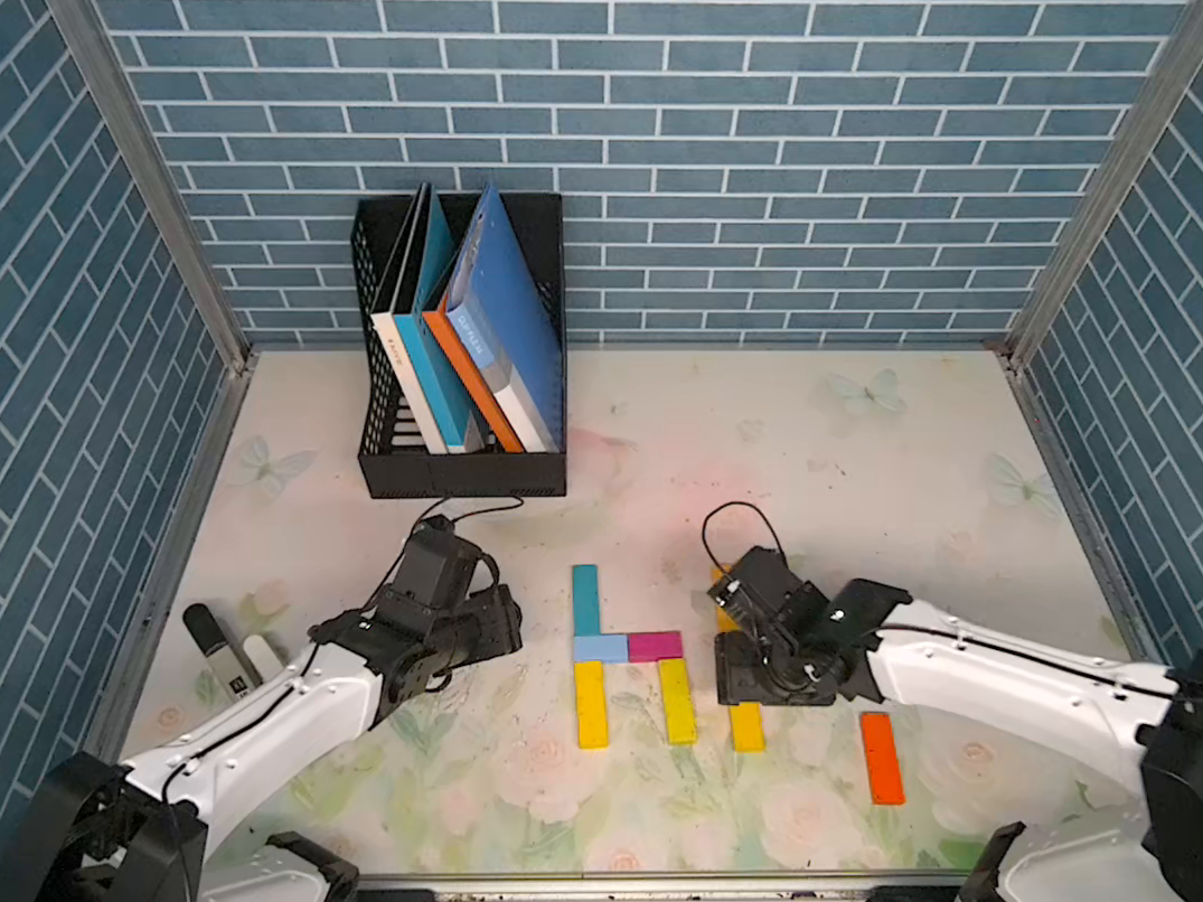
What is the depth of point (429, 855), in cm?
80.2
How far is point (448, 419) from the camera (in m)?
0.957
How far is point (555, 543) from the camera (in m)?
1.027
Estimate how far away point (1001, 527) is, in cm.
105.3
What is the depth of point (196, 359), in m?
1.179
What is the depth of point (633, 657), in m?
0.913
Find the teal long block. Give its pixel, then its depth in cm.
(586, 593), 98.1 cm
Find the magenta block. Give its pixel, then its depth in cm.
(640, 647), 91.9 cm
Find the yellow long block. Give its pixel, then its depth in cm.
(591, 691), 89.8 cm
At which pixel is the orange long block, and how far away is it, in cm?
(886, 788), 83.8 cm
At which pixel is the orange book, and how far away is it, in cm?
(471, 376), 91.5 cm
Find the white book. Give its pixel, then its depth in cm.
(410, 378), 91.1 cm
